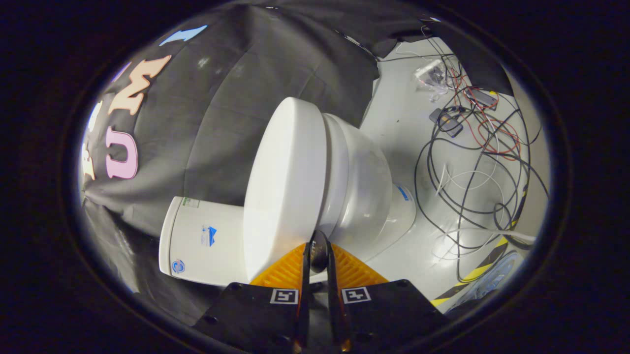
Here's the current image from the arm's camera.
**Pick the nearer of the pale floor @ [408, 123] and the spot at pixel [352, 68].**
It looks like the pale floor @ [408, 123] is nearer.

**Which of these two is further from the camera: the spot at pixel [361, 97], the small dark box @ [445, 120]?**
The spot at pixel [361, 97], by depth.

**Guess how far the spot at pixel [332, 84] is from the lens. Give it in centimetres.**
Close to 59.3 centimetres.

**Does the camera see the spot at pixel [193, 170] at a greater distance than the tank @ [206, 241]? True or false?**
true

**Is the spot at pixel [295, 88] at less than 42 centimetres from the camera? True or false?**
false

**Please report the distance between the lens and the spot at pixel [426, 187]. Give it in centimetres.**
It's roughly 39.3 centimetres from the lens.

